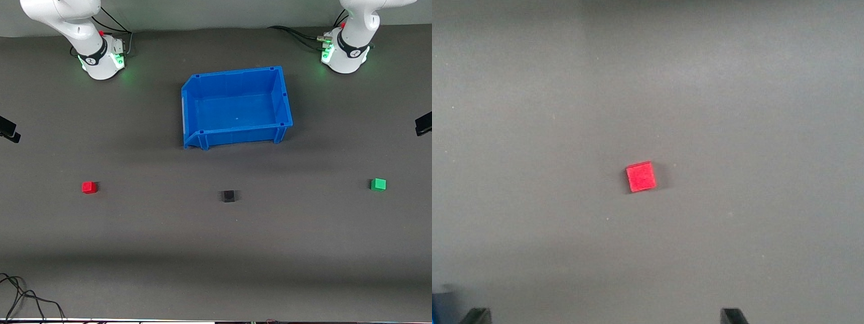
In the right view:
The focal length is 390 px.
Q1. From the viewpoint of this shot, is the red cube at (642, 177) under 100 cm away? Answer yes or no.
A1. Yes

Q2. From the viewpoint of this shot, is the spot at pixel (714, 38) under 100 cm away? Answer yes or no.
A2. Yes

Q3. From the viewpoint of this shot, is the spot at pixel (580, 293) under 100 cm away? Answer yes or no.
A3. Yes

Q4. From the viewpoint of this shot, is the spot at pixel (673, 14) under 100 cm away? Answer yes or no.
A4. Yes

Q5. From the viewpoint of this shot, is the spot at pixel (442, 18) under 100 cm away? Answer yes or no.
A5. Yes

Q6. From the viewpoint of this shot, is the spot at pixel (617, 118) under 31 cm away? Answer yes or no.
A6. No

